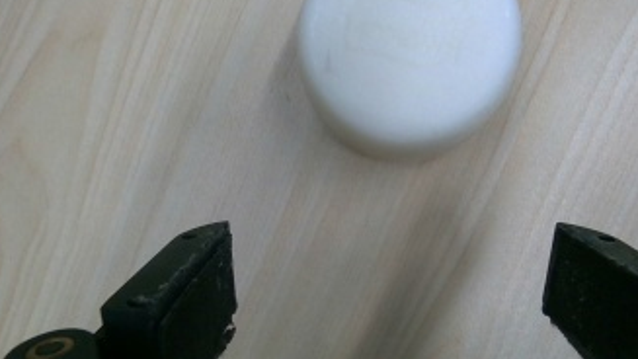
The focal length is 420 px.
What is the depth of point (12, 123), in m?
0.163
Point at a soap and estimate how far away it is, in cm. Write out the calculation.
Pixel: (408, 49)
Edges: (303, 72), (514, 72)
Apparent size = 514 - 303 = 211 px
Physical size ≈ 5.8 cm
Depth = focal length · physical size / apparent size = 420 · 5.8 / 211 = 11.5 cm
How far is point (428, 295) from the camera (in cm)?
15.1
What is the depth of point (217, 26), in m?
0.156
